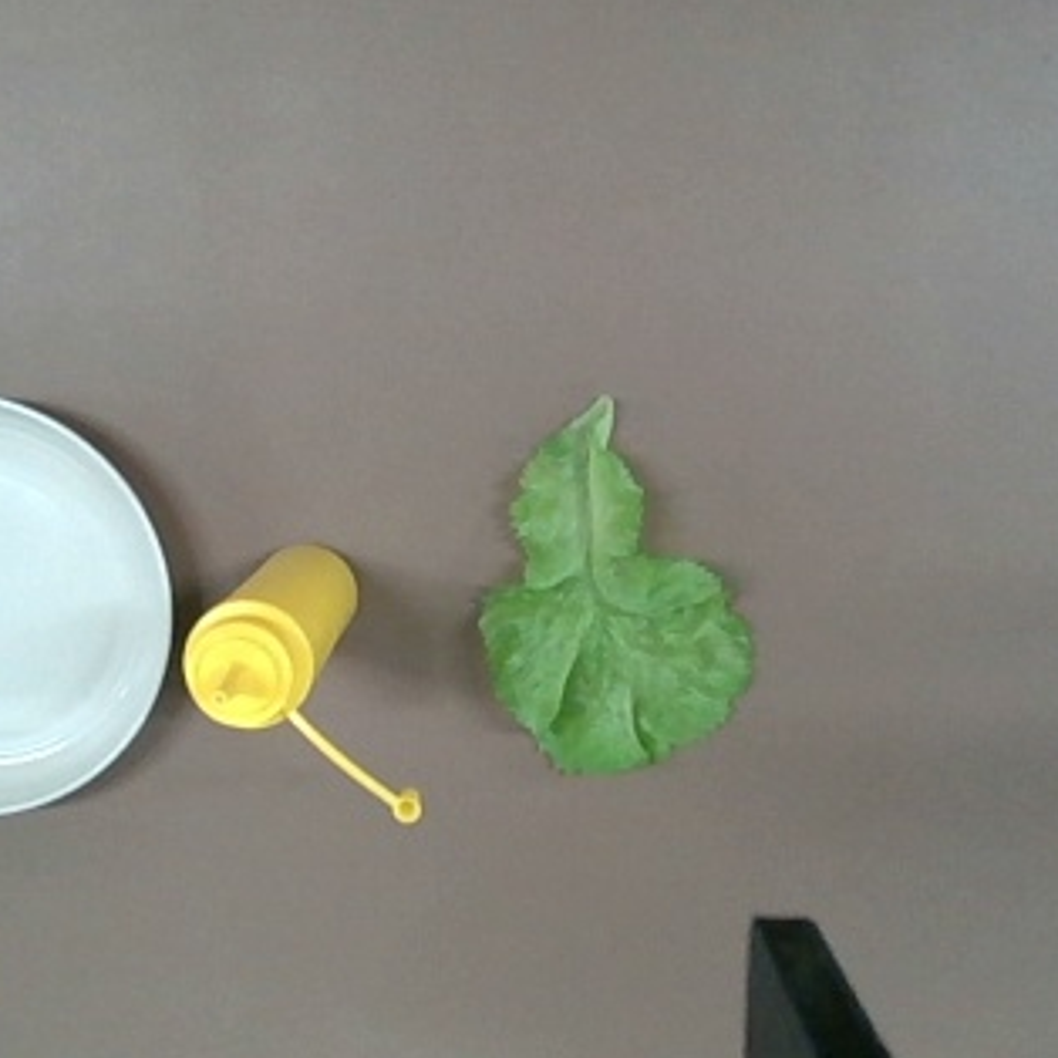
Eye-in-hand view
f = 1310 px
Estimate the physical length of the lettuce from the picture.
About 14.2 centimeters
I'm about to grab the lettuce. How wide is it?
About 9.4 centimeters
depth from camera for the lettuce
About 58.7 centimeters
